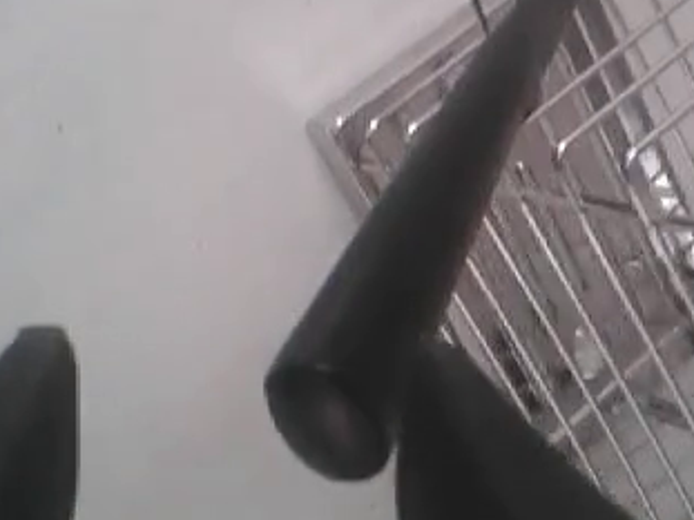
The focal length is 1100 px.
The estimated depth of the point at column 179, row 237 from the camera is 11.8 inches.
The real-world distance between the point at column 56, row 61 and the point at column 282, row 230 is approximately 3.2 inches.
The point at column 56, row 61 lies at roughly 10.9 inches from the camera.
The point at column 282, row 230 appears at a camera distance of 12.4 inches.
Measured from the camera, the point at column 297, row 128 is 12.3 inches away.
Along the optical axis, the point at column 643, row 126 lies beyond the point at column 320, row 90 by 2.1 inches.
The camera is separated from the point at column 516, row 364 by 13.8 inches.
